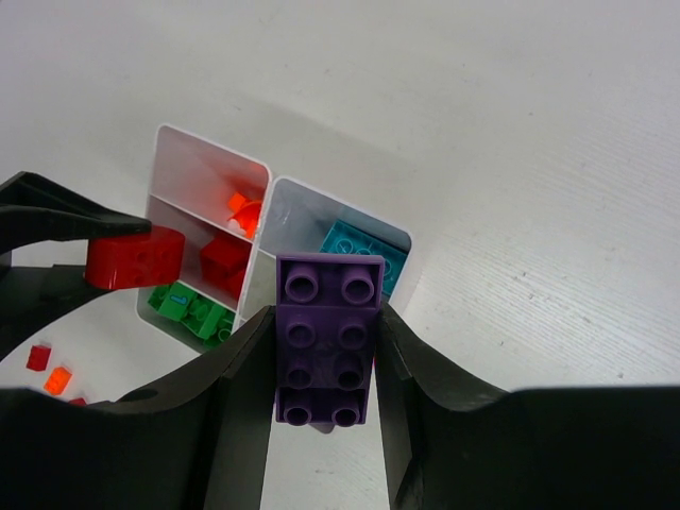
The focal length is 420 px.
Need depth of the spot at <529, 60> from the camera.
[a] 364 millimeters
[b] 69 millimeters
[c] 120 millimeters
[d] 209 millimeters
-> a
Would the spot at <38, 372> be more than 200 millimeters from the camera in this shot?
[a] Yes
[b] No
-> a
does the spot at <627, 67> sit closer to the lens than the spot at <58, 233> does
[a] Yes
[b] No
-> b
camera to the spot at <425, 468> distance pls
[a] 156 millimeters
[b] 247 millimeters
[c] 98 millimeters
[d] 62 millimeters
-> d
